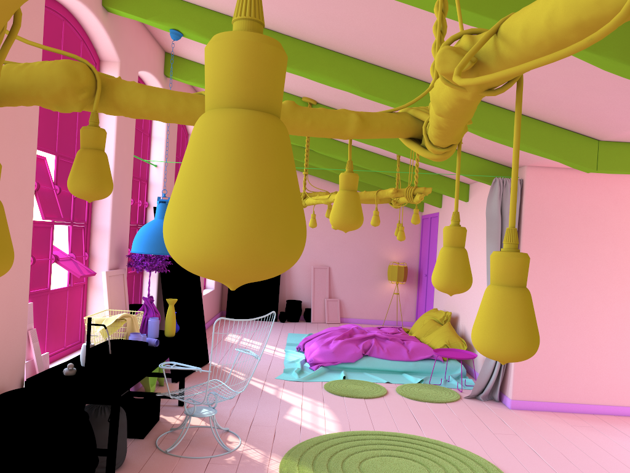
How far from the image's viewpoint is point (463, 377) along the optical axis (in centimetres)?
799

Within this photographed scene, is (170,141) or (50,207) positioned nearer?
(50,207)

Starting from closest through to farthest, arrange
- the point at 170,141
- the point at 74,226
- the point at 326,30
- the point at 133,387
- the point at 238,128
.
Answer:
the point at 238,128
the point at 326,30
the point at 74,226
the point at 133,387
the point at 170,141

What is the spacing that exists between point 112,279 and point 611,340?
575 centimetres

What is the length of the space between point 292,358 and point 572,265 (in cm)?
430

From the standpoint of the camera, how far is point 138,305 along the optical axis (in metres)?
6.71

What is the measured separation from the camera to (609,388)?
6577mm

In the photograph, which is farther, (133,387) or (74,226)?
(133,387)

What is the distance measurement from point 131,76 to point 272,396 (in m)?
3.92

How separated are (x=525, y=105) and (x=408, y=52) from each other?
1.13m

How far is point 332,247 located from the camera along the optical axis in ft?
41.2

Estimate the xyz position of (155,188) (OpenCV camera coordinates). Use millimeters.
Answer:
(-2077, -705, 7127)

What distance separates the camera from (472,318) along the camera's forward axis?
8288 mm

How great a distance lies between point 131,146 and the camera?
5811mm

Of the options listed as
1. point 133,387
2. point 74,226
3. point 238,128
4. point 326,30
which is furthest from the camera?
point 133,387

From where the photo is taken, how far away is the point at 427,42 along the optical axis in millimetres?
4014

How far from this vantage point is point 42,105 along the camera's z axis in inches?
52.0

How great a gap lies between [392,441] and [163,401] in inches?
102

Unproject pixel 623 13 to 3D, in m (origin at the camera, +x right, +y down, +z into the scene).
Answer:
(0.31, -0.23, 0.55)

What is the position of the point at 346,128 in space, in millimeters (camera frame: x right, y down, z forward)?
(88, -319, 1523)

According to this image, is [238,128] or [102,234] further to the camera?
[102,234]

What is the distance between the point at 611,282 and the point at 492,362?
1708 millimetres

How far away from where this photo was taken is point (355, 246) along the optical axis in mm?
12573
